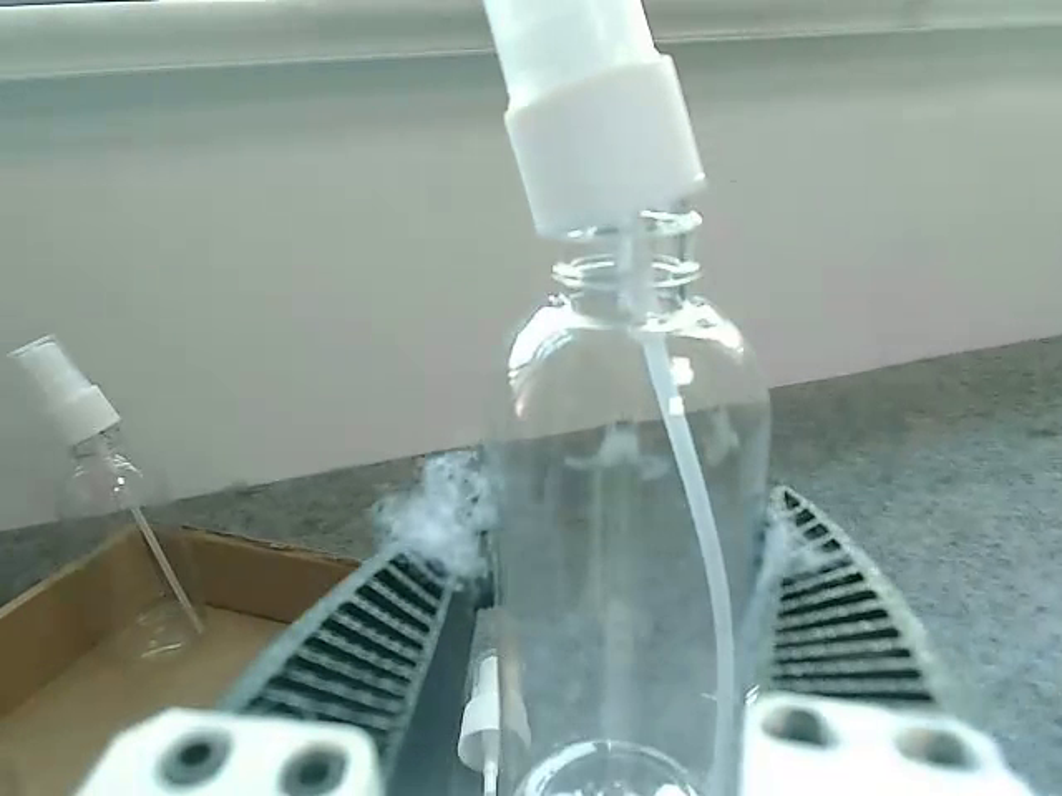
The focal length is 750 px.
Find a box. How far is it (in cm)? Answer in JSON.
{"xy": [72, 692], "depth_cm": 31.0}
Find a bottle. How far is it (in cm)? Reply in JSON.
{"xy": [156, 609], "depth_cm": 34.5}
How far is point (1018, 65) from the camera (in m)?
0.513
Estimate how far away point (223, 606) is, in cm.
35.1
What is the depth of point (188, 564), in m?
0.345
